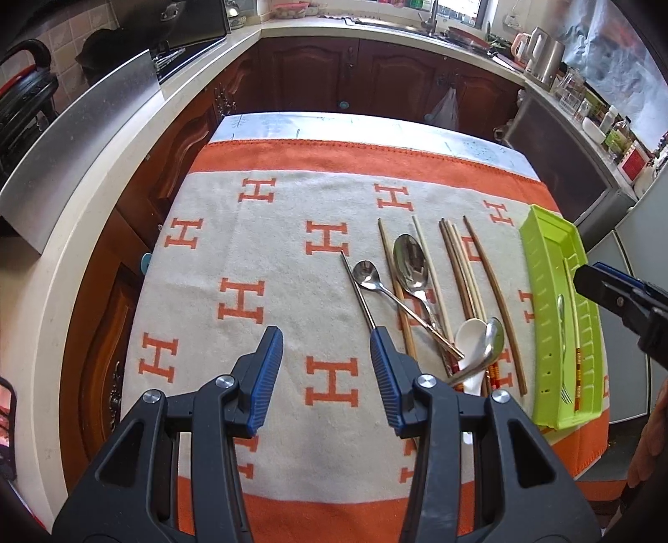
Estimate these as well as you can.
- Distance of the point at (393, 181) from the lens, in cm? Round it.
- 33 centimeters
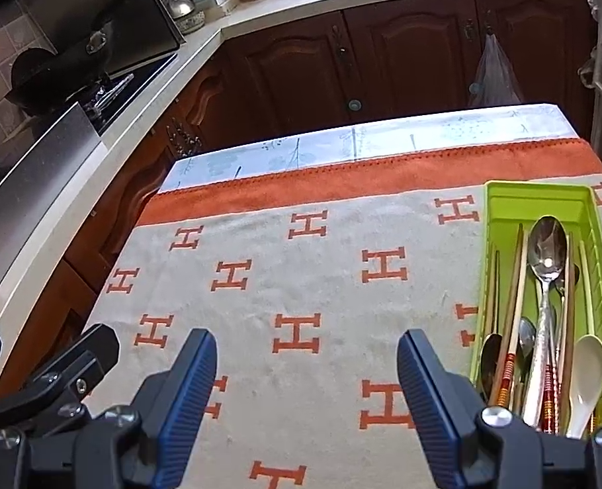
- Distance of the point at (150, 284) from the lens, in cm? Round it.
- 50 centimeters
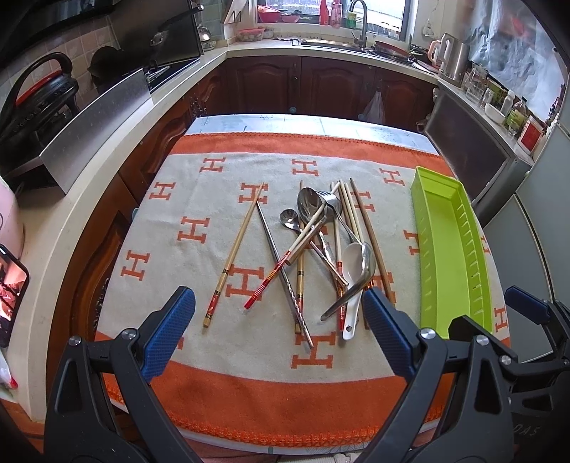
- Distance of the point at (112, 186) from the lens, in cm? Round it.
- 32 centimeters
